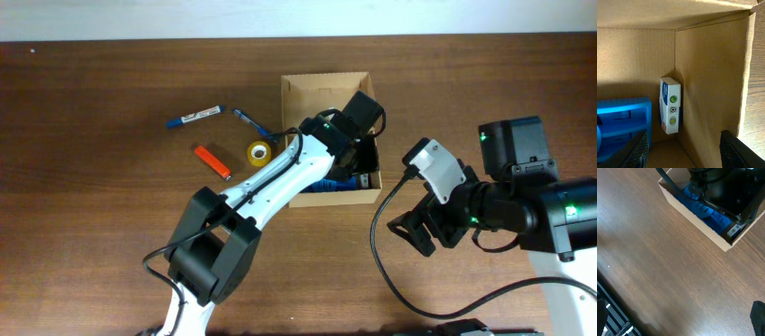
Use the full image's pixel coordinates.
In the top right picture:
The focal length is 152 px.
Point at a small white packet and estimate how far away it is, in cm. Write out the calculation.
Location: (670, 105)
Edges: (670, 77), (670, 134)
Apparent size = 134 - 77 = 57 px
Actual size ≈ 5.6 cm
Distance = focal length * actual size / apparent size = 152 * 5.6 / 57 = 14.9 cm
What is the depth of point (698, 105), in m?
0.13
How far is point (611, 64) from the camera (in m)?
0.14
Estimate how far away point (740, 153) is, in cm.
6.5
